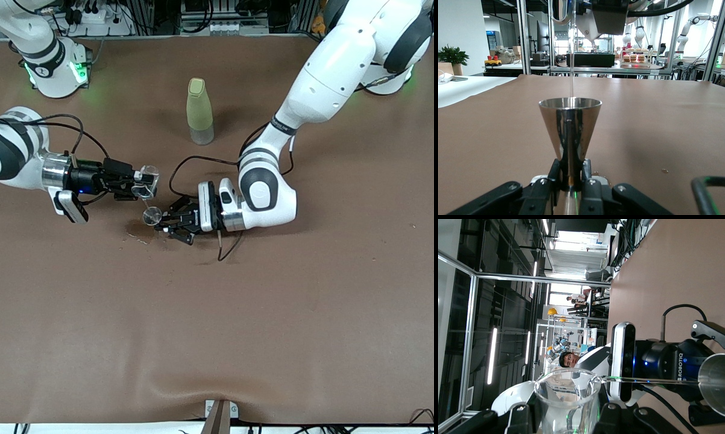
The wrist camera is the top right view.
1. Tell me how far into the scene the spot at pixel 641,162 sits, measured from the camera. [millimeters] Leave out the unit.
309
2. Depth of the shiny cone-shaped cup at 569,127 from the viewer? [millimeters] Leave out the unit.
113
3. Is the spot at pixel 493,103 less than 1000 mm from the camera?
yes
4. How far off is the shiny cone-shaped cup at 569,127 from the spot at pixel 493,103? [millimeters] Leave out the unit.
584
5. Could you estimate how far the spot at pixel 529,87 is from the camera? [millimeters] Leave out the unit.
858
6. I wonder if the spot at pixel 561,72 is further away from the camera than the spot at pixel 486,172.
yes
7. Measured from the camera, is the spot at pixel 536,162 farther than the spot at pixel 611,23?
yes
